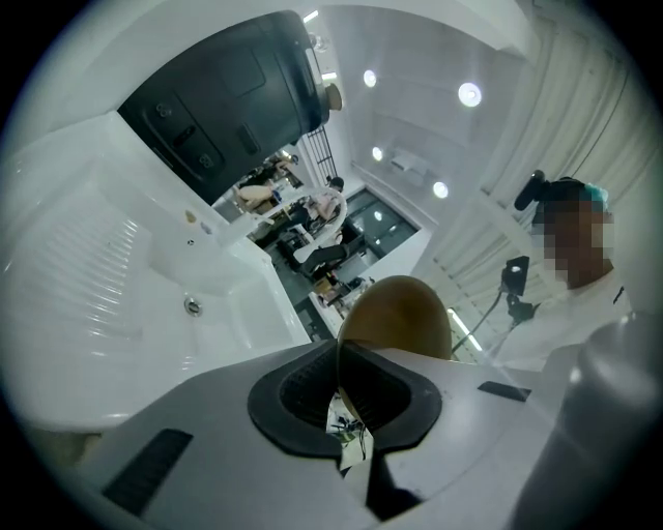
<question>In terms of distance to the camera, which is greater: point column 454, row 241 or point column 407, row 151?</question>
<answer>point column 407, row 151</answer>
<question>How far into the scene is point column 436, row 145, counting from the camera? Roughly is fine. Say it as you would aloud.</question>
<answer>nine feet</answer>
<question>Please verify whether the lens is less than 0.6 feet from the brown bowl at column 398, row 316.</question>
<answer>yes</answer>
